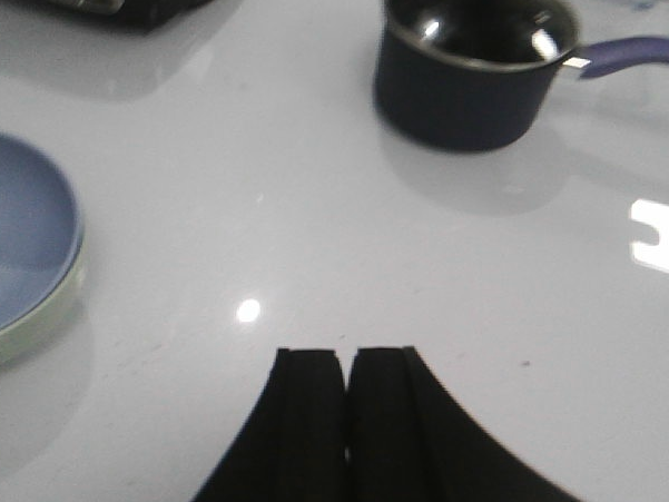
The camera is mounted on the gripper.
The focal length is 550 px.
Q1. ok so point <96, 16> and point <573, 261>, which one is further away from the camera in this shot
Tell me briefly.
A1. Point <96, 16> is deeper.

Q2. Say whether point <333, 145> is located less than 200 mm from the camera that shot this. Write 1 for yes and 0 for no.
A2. 0

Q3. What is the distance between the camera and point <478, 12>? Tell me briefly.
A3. Depth: 459 mm.

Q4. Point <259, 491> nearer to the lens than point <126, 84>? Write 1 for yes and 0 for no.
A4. 1

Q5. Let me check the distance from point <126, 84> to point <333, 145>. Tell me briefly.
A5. That's roughly 208 mm.

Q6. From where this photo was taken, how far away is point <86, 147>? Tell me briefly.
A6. Approximately 460 mm.

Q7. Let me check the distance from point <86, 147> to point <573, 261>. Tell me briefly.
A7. 405 mm or so.

